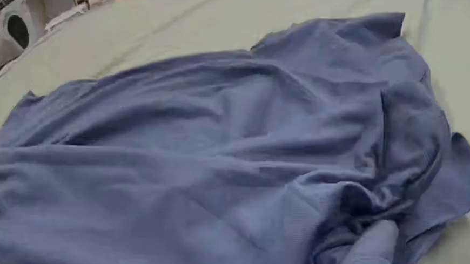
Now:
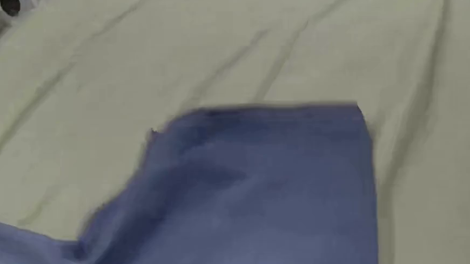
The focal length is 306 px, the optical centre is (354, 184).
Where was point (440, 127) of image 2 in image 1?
[430, 57]
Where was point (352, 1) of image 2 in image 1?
[361, 8]
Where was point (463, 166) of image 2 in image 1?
[446, 70]
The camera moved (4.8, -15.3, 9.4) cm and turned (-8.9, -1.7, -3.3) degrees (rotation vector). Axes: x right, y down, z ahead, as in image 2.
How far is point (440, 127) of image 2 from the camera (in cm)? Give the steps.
In image 1: (430, 57)
Lens distortion: too large to triangulate
Depth ~ 21.1 cm
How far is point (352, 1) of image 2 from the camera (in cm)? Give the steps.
In image 1: (361, 8)
Lens distortion: too large to triangulate
Depth ~ 32.2 cm
